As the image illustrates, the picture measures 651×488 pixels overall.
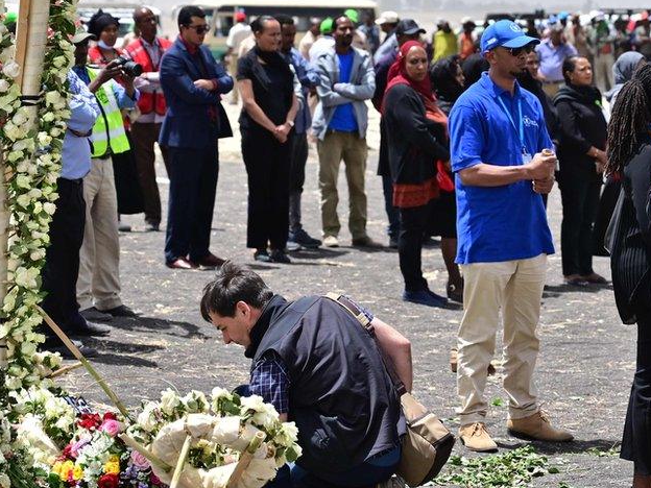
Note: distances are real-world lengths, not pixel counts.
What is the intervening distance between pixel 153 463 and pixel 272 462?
0.40 meters

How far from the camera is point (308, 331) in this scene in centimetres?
536

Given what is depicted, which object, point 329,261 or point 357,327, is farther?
point 329,261

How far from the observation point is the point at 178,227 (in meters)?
12.1

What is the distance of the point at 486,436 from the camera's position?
23.0ft

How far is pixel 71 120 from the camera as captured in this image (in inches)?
343

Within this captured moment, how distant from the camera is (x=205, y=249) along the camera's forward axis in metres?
12.2

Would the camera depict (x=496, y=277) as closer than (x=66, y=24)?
No

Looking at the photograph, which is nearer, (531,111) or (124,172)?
(531,111)

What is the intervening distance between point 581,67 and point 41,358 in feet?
23.1

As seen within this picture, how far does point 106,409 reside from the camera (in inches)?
262

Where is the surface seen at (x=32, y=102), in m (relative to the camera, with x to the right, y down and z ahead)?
(-0.99, -0.48, 4.75)

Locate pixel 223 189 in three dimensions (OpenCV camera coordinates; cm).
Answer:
(-137, -74, 1876)

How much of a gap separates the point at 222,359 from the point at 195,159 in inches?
121

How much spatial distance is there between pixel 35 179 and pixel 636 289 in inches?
102

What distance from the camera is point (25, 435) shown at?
5.02 m

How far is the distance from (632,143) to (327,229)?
7.99m

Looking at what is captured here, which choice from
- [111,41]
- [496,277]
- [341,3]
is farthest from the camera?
[341,3]

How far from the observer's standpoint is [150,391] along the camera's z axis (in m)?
8.00

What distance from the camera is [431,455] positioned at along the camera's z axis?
17.9ft

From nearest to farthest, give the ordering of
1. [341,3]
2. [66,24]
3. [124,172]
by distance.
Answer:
[66,24] < [124,172] < [341,3]

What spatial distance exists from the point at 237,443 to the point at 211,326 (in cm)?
557

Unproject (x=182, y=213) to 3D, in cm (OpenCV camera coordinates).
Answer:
(-123, -26, 1195)
